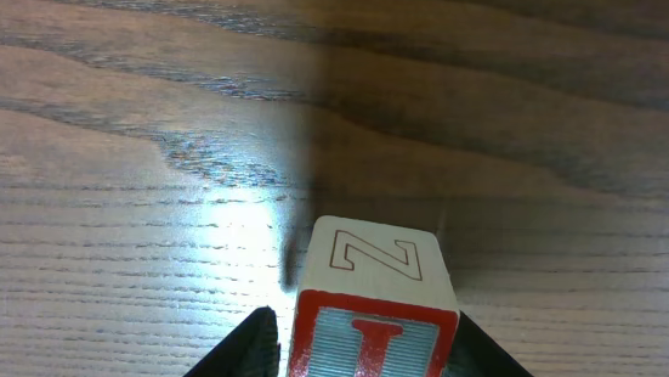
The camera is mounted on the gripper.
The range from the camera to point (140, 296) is 11.1 cm.
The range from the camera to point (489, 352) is 6.7 cm.
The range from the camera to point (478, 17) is 7.9 cm.
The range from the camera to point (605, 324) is 10.4 cm.
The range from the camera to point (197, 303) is 11.1 cm.
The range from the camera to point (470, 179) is 9.2 cm.
